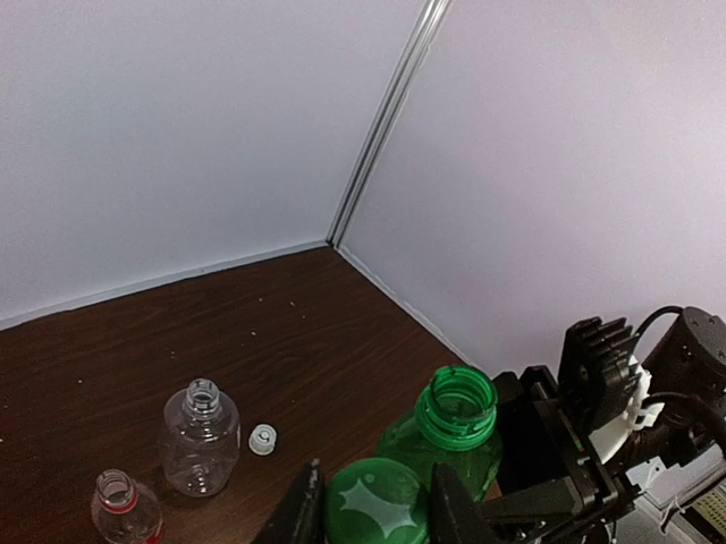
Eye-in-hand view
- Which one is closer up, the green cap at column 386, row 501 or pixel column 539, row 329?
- the green cap at column 386, row 501
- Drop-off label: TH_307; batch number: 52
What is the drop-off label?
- TH_307
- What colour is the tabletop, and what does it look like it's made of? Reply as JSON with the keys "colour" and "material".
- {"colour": "dark brown", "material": "wood"}
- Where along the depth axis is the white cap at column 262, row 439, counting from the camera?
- 0.425 m
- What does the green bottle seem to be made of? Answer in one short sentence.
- It seems to be made of see-through green plastic.
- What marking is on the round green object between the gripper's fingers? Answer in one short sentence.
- It has a pale star shape on it.
